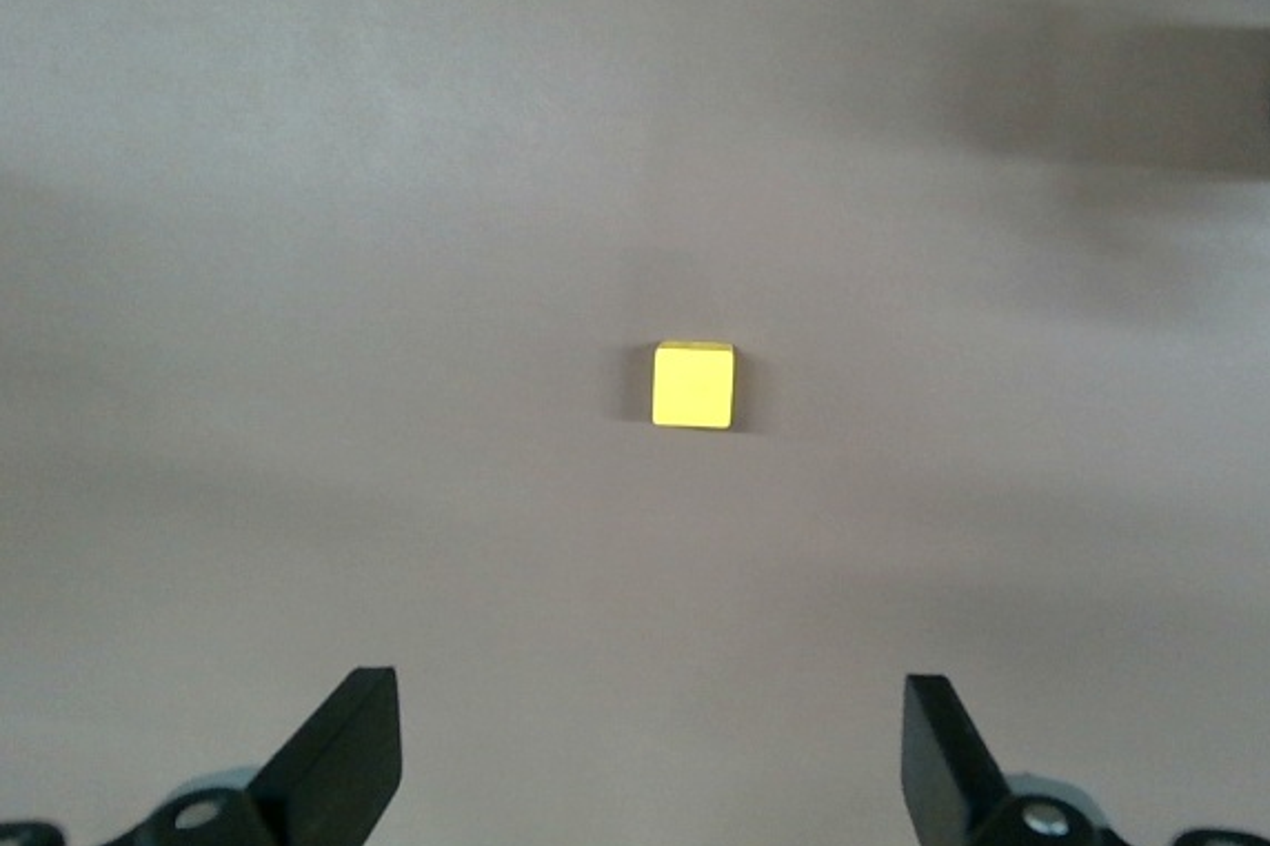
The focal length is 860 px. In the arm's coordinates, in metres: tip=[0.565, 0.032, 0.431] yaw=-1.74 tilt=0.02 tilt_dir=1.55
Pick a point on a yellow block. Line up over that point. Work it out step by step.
Yellow block: at (693, 385)
Where the gripper would land: (707, 405)
Error right in the image ≈ -0.007 m
Error up in the image ≈ 0.013 m
Image right, in the arm's axes = (cos(yaw), sin(yaw)) = (cos(-1.74), sin(-1.74)) = (-0.168, -0.986)
Image up, in the arm's axes = (-sin(yaw), cos(yaw)) = (0.986, -0.168)
Move = error right · image right + error up · image up = -0.007 · (-0.168, -0.986) + 0.013 · (0.986, -0.168) = (0.014, 0.005) m
New position = tip + move = (0.565, 0.032) + (0.014, 0.005) = (0.579, 0.037) m
Distance to move = √(0.014² + 0.005²) = 0.015 m
Lined up already (within 0.02 m)? 0.015 < 0.02, so yes
